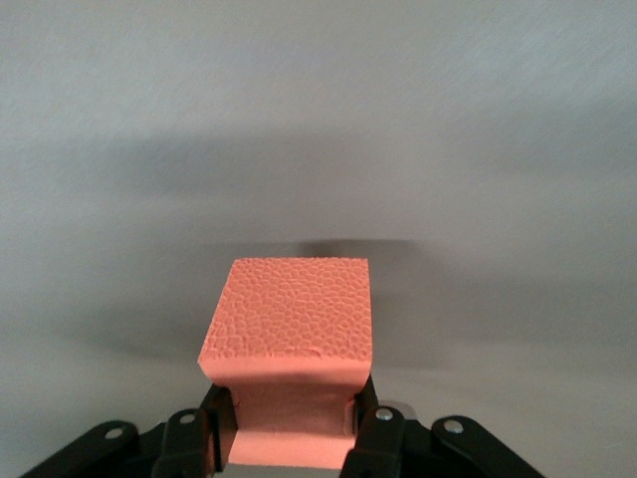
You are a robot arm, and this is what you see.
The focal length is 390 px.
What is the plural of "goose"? Geese.
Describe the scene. A black gripper reaches in from the bottom of the view, with a coral-orange foam-like block between its fingers. The block has a pebbled texture on its top face. Behind it is a plain grey surface with soft shadows.
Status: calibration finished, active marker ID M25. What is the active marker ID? The active marker ID is M25.
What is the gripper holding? A textured orange block.
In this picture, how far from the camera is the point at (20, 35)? 0.188 m
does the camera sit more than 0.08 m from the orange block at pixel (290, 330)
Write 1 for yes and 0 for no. 1
